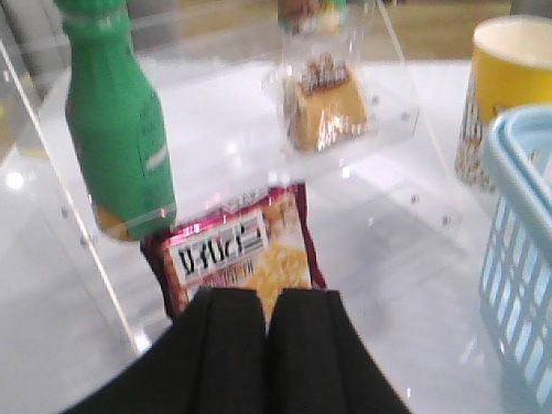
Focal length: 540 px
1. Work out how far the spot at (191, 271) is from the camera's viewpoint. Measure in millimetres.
409 mm
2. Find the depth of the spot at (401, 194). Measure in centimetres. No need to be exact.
67 cm
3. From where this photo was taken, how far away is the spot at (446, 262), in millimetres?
579 mm
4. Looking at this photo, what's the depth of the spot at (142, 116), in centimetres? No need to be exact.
37 cm
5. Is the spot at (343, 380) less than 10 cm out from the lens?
yes
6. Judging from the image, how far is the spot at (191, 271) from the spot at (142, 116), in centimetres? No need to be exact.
12 cm
